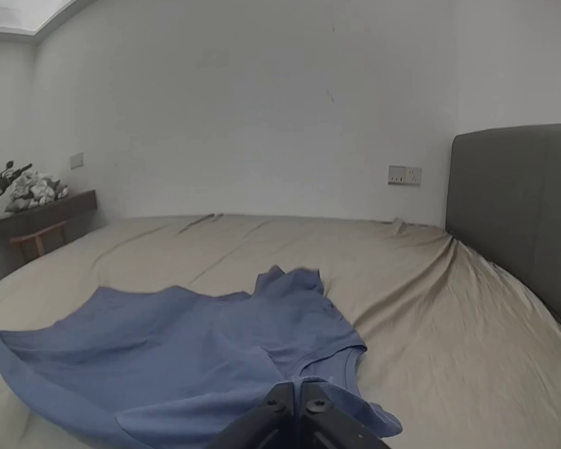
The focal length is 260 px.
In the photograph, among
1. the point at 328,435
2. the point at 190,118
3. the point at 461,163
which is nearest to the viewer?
the point at 328,435

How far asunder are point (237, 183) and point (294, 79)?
2.055ft

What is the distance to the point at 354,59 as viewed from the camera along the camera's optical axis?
1.159 metres

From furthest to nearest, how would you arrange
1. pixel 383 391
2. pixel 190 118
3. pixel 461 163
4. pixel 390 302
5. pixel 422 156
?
pixel 190 118, pixel 422 156, pixel 461 163, pixel 390 302, pixel 383 391

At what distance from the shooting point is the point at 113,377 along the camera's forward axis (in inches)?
12.30

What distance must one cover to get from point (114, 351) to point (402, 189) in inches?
53.21

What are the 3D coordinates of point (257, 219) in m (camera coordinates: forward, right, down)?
(1.353, -0.118, -0.029)

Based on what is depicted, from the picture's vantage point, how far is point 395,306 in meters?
0.526

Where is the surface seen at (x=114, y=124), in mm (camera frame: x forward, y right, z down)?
(1470, -1086, -696)

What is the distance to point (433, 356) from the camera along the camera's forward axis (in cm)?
36.6

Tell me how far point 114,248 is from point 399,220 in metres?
1.378

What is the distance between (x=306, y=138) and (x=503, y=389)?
127.4 centimetres

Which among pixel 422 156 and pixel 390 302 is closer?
pixel 390 302

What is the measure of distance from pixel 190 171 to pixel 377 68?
113.5 cm

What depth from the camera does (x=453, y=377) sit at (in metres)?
0.309

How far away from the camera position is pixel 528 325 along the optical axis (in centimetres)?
39.2

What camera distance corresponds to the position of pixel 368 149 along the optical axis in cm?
126.2

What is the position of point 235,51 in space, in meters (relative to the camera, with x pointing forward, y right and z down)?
(1.252, -0.255, -0.941)

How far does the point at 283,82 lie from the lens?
1.256 meters

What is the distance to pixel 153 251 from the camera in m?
0.942

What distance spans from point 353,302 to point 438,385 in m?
0.279

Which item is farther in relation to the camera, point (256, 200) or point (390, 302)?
point (256, 200)

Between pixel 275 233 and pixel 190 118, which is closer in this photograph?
pixel 275 233
